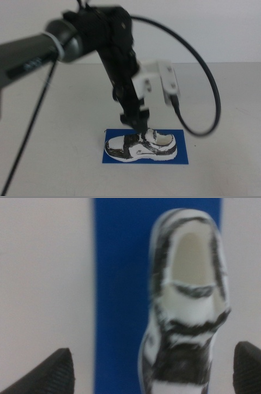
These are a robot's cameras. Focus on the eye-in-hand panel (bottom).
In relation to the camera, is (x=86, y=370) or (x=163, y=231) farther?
(x=86, y=370)

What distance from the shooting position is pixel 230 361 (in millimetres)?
216

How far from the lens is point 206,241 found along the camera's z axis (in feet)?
0.52

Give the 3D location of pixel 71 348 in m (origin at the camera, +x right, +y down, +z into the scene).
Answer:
(-0.049, 0.044, 0.226)

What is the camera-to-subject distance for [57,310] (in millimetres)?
226

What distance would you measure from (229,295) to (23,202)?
182 mm

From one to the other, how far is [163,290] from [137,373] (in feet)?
0.33

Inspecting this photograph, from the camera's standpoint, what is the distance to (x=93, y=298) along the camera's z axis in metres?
0.22

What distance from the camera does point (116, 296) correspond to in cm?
21.9

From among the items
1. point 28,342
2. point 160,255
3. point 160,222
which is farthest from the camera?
point 28,342

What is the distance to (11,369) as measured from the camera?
9.09 inches

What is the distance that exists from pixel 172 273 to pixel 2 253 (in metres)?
0.15

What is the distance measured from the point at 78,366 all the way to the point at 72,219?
122mm

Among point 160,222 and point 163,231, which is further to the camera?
point 160,222

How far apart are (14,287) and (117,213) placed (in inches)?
4.17

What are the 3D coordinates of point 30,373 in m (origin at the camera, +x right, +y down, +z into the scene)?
(-0.035, 0.027, 0.096)

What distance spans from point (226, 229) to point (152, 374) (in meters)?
0.13

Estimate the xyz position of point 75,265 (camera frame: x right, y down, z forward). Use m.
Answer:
(-0.046, -0.025, 0.221)

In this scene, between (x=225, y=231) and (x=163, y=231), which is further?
(x=225, y=231)

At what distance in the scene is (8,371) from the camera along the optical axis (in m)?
0.23

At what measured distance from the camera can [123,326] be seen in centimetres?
22.1

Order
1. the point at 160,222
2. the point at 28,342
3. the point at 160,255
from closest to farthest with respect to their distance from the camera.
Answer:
the point at 160,255
the point at 160,222
the point at 28,342

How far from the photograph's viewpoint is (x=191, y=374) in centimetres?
15.8
